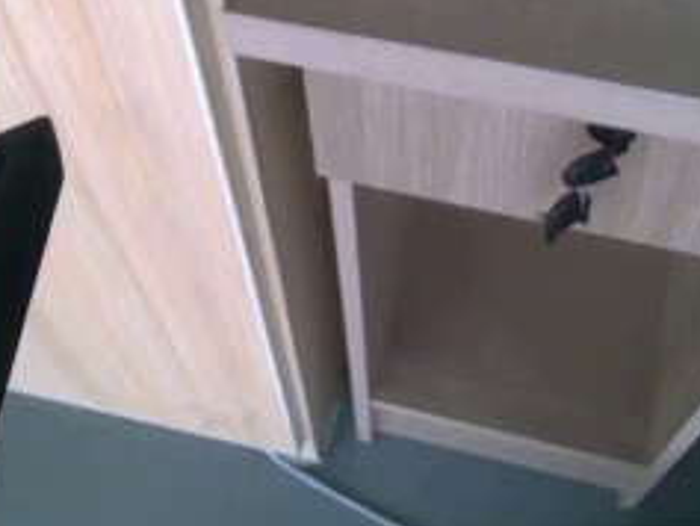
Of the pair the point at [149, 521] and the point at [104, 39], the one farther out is the point at [149, 521].
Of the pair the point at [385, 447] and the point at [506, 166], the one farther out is the point at [385, 447].
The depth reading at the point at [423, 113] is 0.467 metres.
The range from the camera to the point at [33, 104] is 0.489 metres.
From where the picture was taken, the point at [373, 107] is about 0.473 metres away.
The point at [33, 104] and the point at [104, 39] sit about 0.084 metres from each other.
